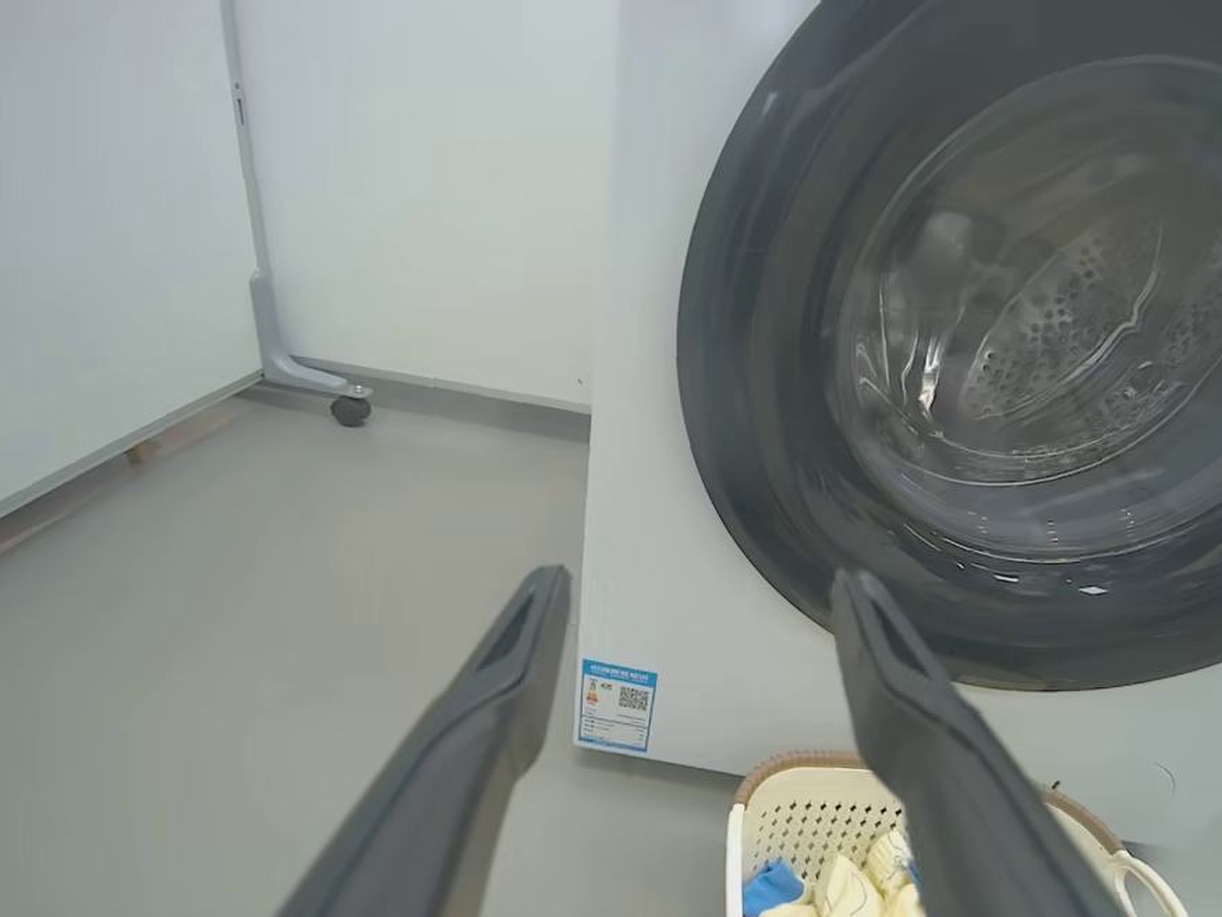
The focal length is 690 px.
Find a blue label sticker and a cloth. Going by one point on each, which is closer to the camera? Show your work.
Blue label sticker: pixel (617, 691), depth ~ 58.7 cm
Cloth: pixel (772, 889), depth ~ 53.0 cm
Depths: 53.0 < 58.7
Closer: cloth
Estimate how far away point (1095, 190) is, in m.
0.387
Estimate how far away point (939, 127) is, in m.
0.360
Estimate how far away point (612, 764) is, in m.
0.649
